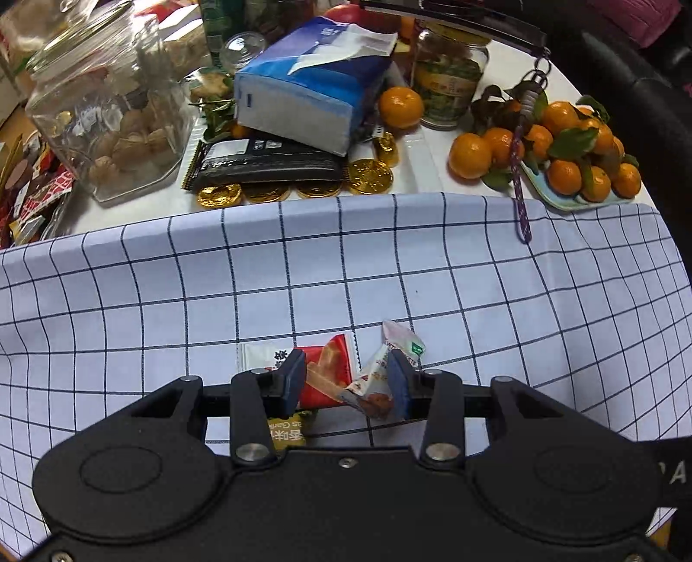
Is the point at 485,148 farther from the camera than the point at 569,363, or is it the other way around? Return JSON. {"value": "point at 485,148"}
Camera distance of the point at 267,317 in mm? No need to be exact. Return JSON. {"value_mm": 220}
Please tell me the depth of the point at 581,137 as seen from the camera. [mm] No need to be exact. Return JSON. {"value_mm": 227}
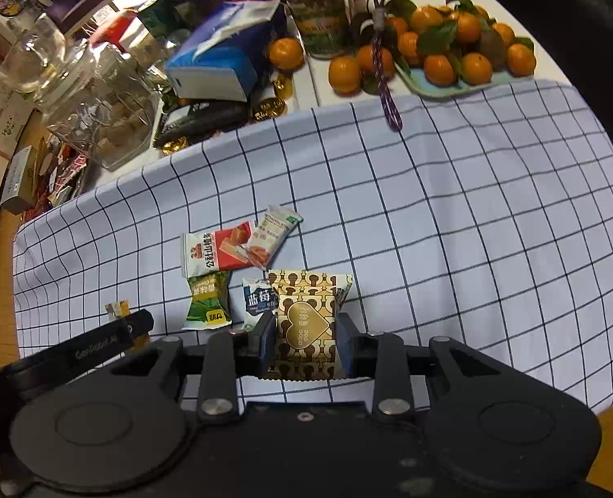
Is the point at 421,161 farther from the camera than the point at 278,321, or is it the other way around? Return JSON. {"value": "point at 421,161"}
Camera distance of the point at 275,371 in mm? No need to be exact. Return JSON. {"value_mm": 128}
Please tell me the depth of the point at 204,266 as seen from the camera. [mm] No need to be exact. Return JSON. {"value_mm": 270}
